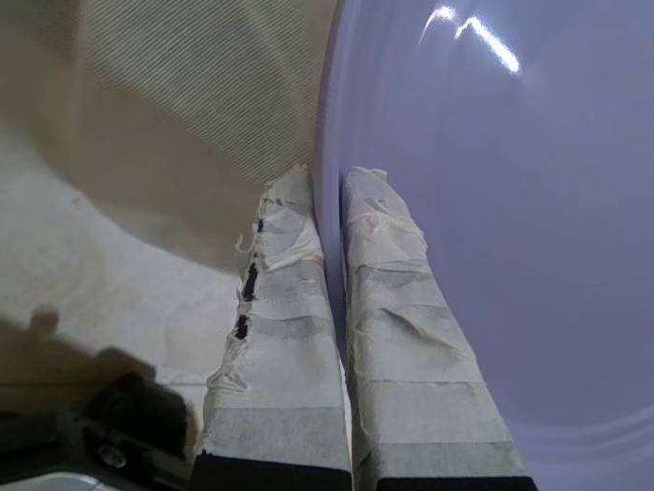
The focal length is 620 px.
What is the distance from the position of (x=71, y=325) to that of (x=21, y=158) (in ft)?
0.571

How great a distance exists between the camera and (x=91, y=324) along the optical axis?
1.989ft

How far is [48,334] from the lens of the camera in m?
0.591

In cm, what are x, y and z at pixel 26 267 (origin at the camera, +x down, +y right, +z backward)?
(2.1, -28.5, -56.4)

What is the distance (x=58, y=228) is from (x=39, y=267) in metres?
0.042

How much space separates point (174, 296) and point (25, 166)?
7.70 inches

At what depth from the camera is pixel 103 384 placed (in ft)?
2.066

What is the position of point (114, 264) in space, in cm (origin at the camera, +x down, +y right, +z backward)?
(1.9, -21.1, -59.9)

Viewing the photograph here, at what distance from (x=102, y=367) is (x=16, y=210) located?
0.606 ft

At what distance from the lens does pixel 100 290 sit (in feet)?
1.970

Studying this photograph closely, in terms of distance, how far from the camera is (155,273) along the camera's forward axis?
618mm

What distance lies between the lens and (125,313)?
617 millimetres

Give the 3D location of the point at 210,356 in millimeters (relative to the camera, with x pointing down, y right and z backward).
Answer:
(121, -128, -671)

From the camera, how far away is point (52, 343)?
59.5 centimetres

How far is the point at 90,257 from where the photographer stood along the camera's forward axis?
587 millimetres

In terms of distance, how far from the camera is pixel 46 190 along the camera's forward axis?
0.552 m
